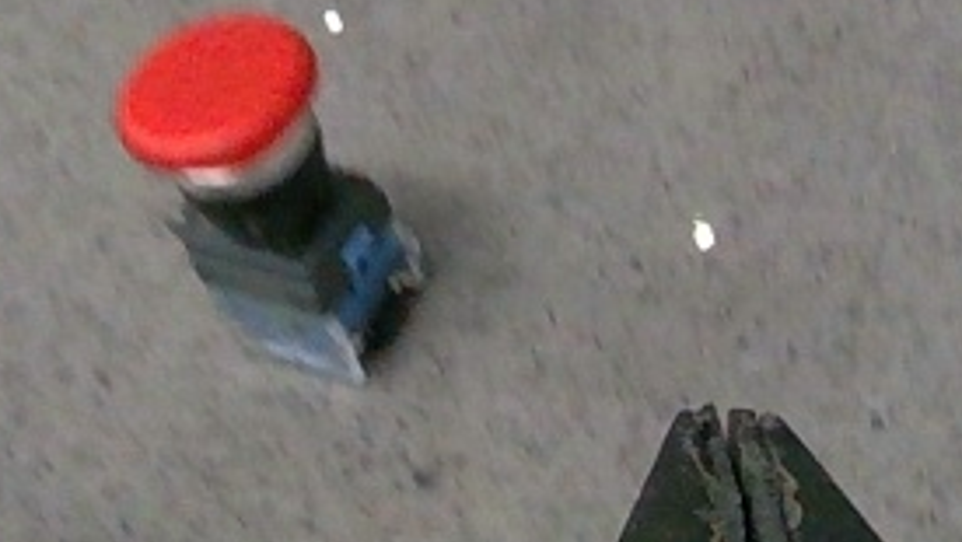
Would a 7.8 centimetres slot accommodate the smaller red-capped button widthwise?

Yes

